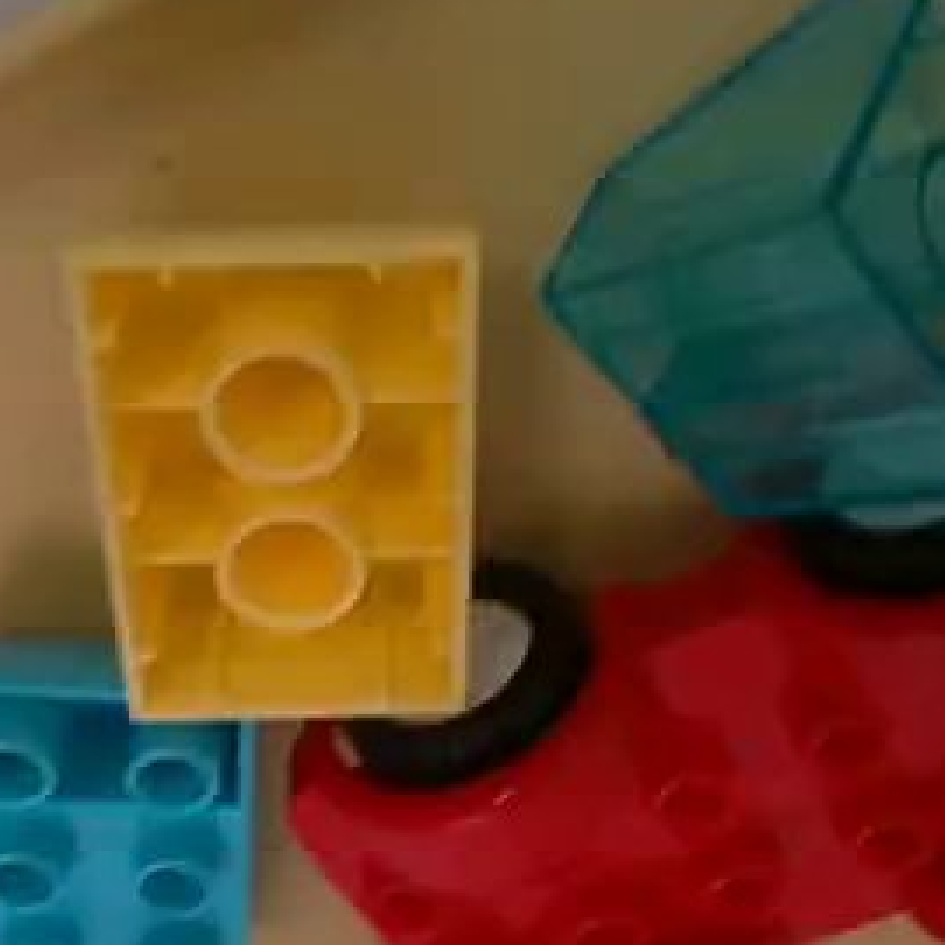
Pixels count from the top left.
Given a maximum jaw aperture of 0.5 in, is the yellow block at (421, 481) narrow enough to be grasped between the jaws? (yes/no)
Answer: No
Using the yellow block at (421, 481) as the anchor, say whether the light blue block at (106, 869) is right or left of it in the image.
Answer: Left
With respect to the picture, does the yellow block at (421, 481) head down or up to reach the light blue block at (106, 869)?
Answer: Down
